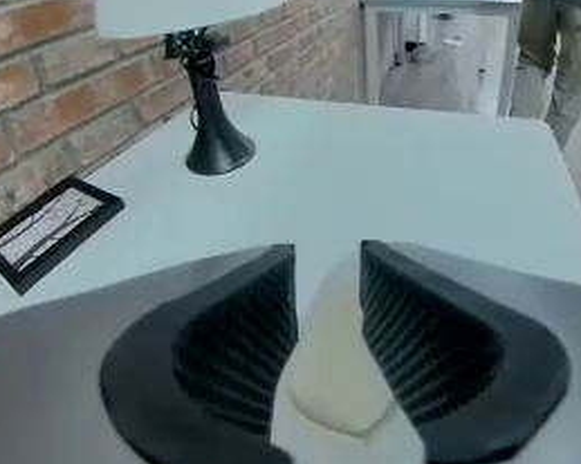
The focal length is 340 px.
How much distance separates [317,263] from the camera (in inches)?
12.06

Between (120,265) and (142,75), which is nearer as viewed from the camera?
(120,265)

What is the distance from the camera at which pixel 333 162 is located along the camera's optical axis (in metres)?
0.40

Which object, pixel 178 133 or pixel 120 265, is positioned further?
pixel 178 133

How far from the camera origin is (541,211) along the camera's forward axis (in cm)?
29.0

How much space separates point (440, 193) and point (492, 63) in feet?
8.29

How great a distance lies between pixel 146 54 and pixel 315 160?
31.9cm

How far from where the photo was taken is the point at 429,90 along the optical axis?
6.443 feet

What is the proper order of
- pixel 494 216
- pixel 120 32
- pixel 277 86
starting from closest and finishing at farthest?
1. pixel 120 32
2. pixel 494 216
3. pixel 277 86

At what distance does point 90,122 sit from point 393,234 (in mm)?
412

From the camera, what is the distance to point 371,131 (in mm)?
435

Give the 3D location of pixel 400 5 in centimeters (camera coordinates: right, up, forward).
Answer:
(49.3, 97.6, 120.5)

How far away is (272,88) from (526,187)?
2.170ft

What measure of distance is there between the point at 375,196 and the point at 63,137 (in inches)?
15.53

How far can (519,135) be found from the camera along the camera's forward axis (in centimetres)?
37.4

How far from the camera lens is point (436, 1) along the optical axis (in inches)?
44.21

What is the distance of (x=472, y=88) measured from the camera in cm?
188.9

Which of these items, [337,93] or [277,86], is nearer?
[277,86]

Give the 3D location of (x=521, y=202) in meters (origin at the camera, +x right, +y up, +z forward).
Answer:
(0.230, 0.013, 0.304)

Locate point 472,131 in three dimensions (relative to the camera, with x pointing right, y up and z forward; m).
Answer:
(0.242, 0.119, 0.398)

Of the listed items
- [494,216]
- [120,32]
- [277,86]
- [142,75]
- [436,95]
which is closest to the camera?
[120,32]

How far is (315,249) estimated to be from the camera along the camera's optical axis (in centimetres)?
31.6

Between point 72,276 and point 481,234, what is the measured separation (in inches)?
15.24
